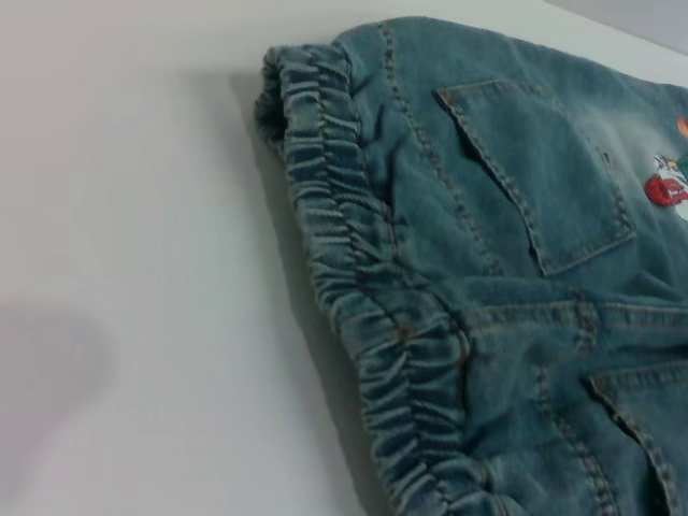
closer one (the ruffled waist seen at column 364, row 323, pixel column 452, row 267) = the ruffled waist seen at column 364, row 323
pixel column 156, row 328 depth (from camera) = 22.4 centimeters
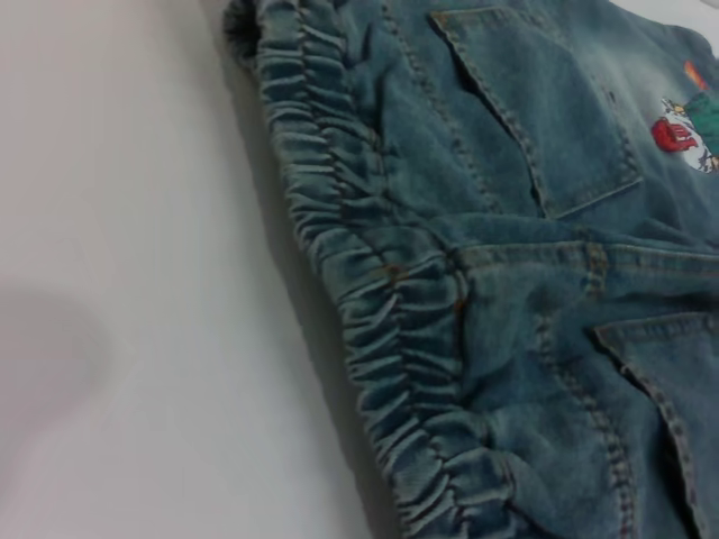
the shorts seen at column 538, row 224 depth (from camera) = 27.3 centimeters
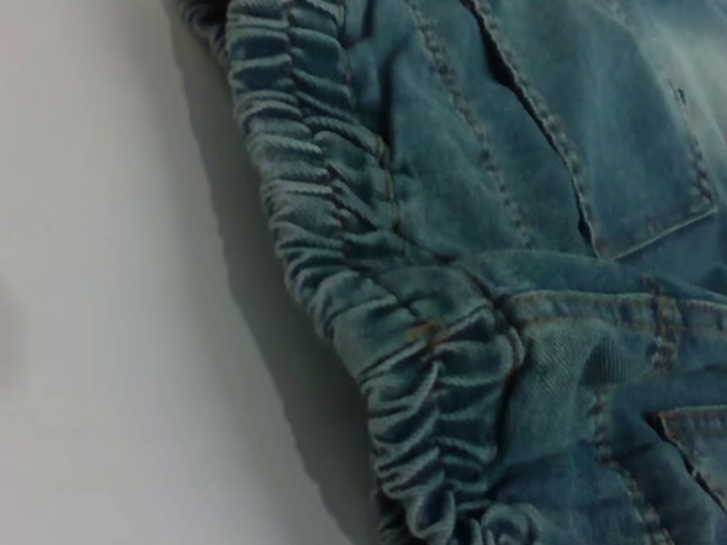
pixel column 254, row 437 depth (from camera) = 20.3 centimeters
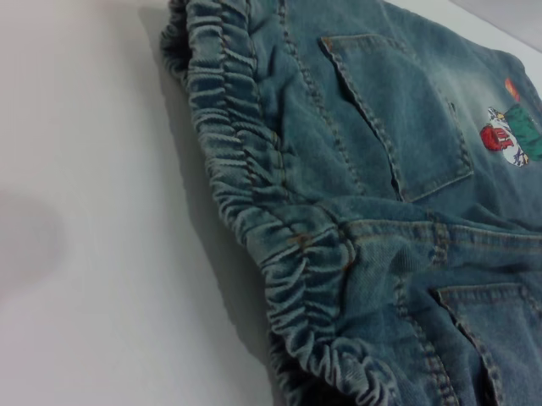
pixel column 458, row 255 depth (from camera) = 28.4 centimeters
